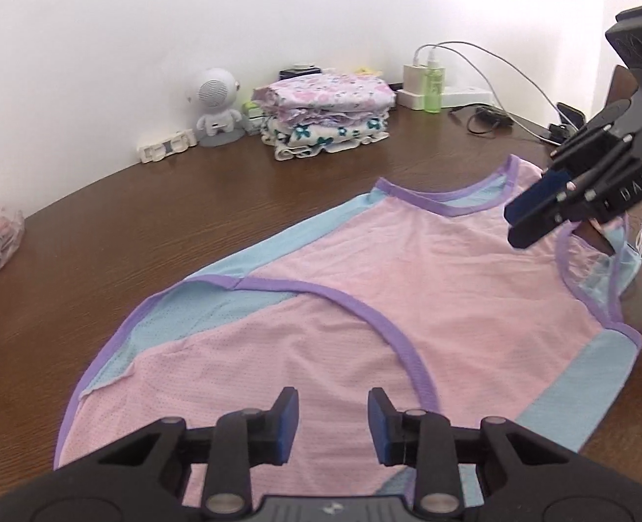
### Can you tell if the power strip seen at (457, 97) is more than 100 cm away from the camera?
No.

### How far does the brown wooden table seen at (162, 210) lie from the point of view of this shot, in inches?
Approx. 16.5 in.

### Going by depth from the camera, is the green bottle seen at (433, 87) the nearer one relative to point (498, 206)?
No.

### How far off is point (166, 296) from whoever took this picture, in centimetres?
Approx. 28.5 cm.

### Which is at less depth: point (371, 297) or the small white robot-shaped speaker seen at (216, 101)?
Point (371, 297).

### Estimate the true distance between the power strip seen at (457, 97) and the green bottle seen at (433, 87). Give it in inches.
Approx. 3.2 in.

